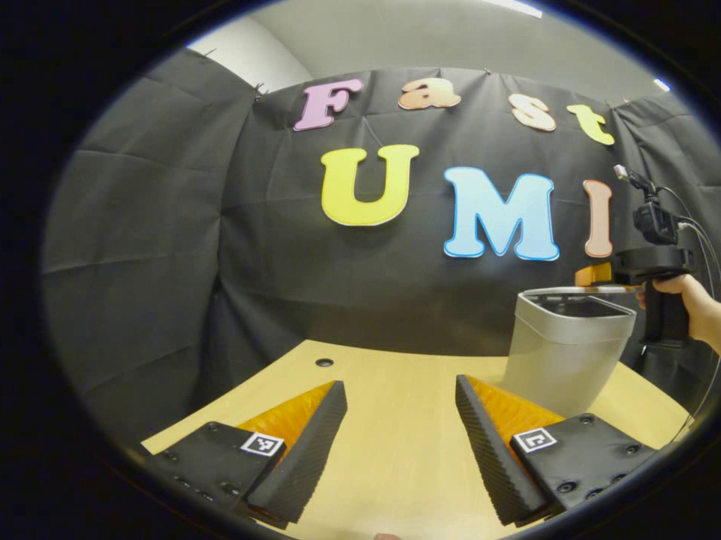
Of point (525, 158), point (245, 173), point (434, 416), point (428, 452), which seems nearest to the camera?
point (428, 452)

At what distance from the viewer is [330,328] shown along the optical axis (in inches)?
33.13

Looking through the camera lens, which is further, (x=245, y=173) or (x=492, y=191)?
(x=245, y=173)

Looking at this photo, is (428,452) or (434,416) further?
(434,416)

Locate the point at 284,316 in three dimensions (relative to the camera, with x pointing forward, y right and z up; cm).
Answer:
(88.1, -29.9, -20.0)

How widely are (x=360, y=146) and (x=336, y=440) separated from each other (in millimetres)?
961

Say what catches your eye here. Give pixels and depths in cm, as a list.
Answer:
- wooden table [383, 442]: 34.8 cm
- grey desktop bin [564, 349]: 26.1 cm

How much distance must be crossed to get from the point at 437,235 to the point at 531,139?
56.5cm

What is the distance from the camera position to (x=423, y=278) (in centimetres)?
73.8

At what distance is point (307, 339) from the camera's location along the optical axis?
87.4 cm

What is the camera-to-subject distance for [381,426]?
1.312ft

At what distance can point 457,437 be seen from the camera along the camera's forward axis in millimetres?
335

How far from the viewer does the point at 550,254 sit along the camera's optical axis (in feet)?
1.91

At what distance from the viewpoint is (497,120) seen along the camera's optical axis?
614 millimetres

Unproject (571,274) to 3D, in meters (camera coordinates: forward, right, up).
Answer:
(0.553, 0.674, -0.007)

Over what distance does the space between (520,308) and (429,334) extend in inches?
14.47

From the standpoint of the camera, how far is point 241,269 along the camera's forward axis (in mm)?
896

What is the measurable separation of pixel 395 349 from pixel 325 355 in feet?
0.80
